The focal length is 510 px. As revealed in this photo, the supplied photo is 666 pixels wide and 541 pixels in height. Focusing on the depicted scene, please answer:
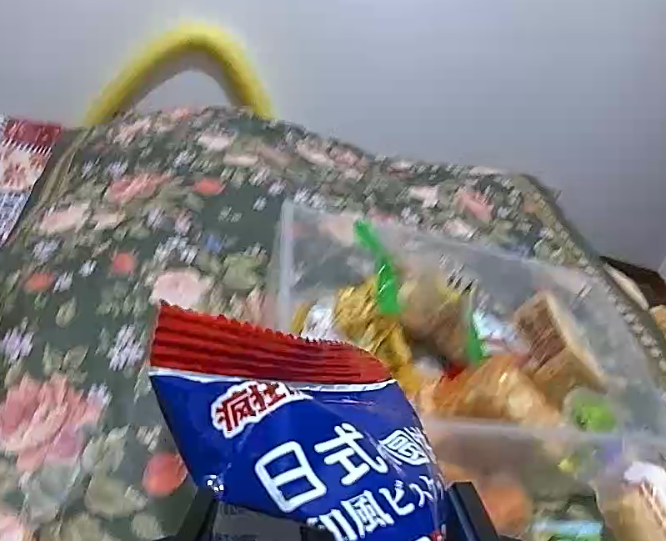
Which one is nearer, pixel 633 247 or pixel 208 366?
pixel 208 366

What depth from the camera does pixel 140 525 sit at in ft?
0.722

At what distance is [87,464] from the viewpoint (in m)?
0.235

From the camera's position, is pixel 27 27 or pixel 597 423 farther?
pixel 27 27

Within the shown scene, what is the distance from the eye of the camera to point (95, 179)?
1.583 ft

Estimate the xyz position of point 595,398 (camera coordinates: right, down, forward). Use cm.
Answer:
(18.1, 8.2, 31.1)

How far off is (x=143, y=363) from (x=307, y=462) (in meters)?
0.229

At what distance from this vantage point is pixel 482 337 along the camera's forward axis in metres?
0.333

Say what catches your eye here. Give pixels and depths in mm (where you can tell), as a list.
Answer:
- floral tablecloth [7, 427]: 229 mm
- clear plastic box [606, 343]

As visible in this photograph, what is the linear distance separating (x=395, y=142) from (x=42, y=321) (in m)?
1.403

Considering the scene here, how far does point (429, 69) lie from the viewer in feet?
4.676

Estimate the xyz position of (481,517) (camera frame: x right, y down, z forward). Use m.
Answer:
(0.030, 0.048, 0.091)

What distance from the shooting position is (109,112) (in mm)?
1314

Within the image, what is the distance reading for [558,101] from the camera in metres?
1.540

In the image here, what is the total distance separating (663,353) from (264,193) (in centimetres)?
42.7

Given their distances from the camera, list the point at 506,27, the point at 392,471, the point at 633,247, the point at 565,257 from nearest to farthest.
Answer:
the point at 392,471, the point at 565,257, the point at 506,27, the point at 633,247

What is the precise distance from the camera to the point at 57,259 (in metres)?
0.340

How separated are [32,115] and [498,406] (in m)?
1.481
